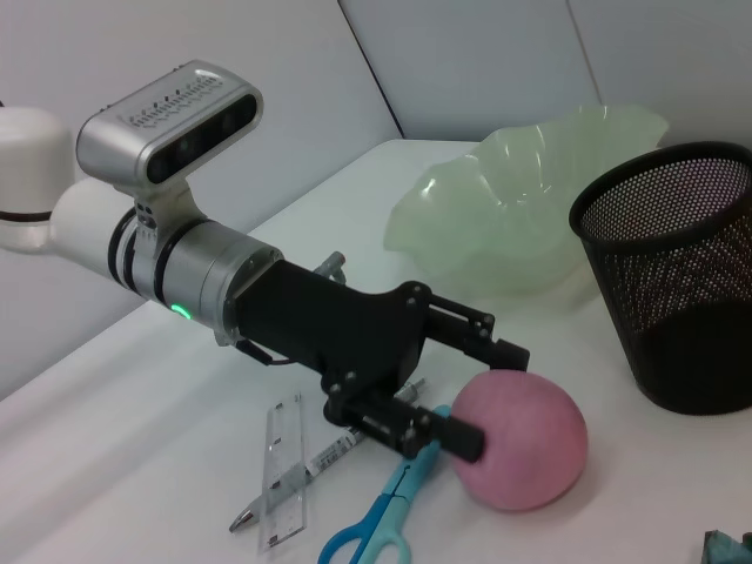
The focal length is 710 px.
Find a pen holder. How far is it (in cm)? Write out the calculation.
Location: (653, 214)
Edge pixels: (660, 150), (660, 404)
Size in pixels = 404 - 150 = 254 px
Actual size ≈ 12.5 cm
Distance = focal length × actual size / size in pixels = 710 × 12.5 / 254 = 34.9 cm
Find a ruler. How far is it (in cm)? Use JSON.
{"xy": [283, 488], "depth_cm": 42.4}
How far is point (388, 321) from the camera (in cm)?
34.3
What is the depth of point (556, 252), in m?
0.48
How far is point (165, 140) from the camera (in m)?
0.32
